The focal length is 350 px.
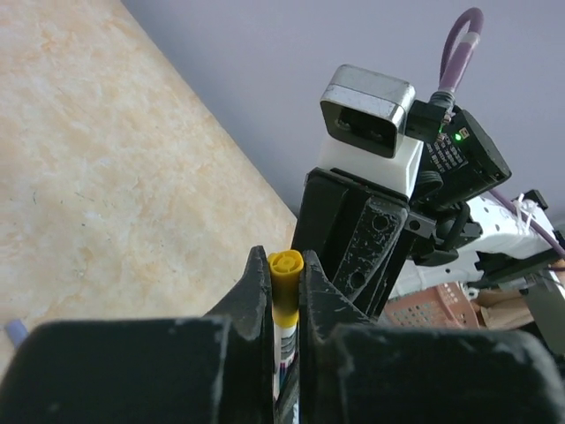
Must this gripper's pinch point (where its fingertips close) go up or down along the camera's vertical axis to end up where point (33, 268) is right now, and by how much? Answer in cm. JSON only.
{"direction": "down", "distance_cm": 3.9}

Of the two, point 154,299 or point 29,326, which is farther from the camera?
point 154,299

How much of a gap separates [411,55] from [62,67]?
581mm

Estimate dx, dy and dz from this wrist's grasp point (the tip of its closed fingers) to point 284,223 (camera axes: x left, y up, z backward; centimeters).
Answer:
(0.6, -0.5, -63.0)

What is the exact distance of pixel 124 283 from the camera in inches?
16.78

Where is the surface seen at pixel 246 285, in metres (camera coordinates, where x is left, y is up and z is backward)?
(0.012, -0.021, -0.101)

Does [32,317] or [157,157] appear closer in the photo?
[32,317]

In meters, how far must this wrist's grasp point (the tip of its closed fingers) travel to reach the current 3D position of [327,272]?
0.05

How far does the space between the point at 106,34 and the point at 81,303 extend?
46.8 centimetres

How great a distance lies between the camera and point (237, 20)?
0.68m

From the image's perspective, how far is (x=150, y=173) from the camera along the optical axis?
1.754ft

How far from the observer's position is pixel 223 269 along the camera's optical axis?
57.0cm

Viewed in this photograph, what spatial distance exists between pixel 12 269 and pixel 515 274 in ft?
1.96

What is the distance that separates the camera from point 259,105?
0.76 m

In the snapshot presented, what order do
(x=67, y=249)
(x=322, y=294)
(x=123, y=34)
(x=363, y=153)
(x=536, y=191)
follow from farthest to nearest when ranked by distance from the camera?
(x=123, y=34), (x=536, y=191), (x=67, y=249), (x=363, y=153), (x=322, y=294)

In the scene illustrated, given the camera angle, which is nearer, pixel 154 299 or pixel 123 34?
pixel 154 299

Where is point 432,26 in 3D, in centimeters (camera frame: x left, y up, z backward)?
(-25.7, 32.9, -60.5)

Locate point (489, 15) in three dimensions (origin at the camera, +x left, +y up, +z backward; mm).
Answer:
(-341, 332, -574)

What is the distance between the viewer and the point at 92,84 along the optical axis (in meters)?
0.52

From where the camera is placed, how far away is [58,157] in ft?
1.41

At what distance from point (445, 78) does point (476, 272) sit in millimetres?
395

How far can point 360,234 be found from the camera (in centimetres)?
18.4

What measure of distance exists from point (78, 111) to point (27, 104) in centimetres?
6.2

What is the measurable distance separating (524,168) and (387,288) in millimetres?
643

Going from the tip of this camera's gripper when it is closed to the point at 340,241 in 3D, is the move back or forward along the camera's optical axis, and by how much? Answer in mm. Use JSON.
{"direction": "forward", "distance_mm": 46}

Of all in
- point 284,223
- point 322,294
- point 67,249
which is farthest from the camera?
point 284,223

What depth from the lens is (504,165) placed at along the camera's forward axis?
0.792 ft
